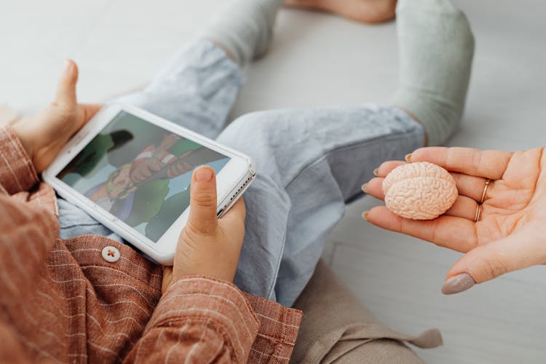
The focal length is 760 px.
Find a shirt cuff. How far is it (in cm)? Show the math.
Pixel: (210, 308)
Edges: (164, 295), (257, 327)
Size in pixels = sqrt((257 - 164)^2 + (327 - 295)^2) = 98 px
True size ≈ 6.6 cm
Depth = focal length * true size / size in pixels = 760 * 6.6 / 98 = 51.2 cm
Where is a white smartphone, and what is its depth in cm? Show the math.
Pixel: (143, 175)
Edges: (51, 165), (247, 187)
Size in pixels = sqrt((247 - 51)^2 + (187 - 165)^2) = 197 px
True size ≈ 15.7 cm
Depth = focal length * true size / size in pixels = 760 * 15.7 / 197 = 60.6 cm
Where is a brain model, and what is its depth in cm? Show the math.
Pixel: (419, 191)
Edges: (383, 190), (457, 192)
Size in pixels = sqrt((457 - 383)^2 + (192 - 190)^2) = 74 px
True size ≈ 5.7 cm
Depth = focal length * true size / size in pixels = 760 * 5.7 / 74 = 58.5 cm
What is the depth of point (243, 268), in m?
0.590
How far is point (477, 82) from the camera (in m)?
0.818
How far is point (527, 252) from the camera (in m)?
0.529
